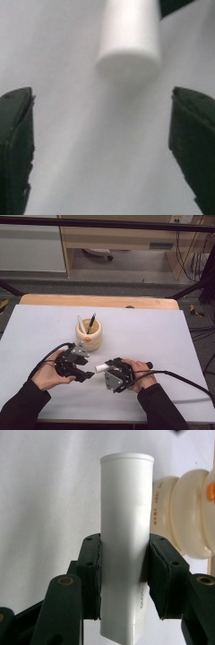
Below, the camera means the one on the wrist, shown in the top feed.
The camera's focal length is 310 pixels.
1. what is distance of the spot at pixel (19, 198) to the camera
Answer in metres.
It's 0.081 m away.
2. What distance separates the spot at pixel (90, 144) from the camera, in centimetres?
The spot at pixel (90, 144) sits about 18.4 cm away.
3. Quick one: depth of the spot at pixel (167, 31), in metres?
0.213 m from the camera.
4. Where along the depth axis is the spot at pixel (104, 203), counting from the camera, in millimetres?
I'd estimate 176 mm.
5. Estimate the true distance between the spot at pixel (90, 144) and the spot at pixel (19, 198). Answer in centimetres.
Close to 10.4 cm.
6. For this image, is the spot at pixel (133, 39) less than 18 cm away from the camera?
Yes.
